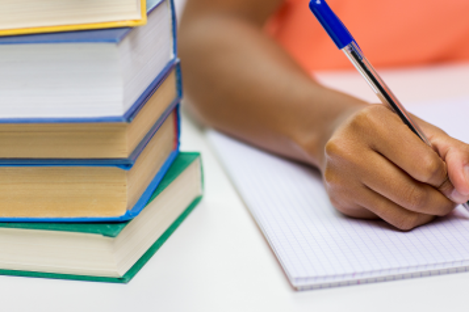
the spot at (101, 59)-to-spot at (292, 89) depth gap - 16.3 cm.
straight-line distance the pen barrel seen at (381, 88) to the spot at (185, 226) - 13.3 cm.
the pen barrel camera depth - 47.6 cm.
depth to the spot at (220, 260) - 46.9 cm.
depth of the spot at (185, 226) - 50.4 cm.
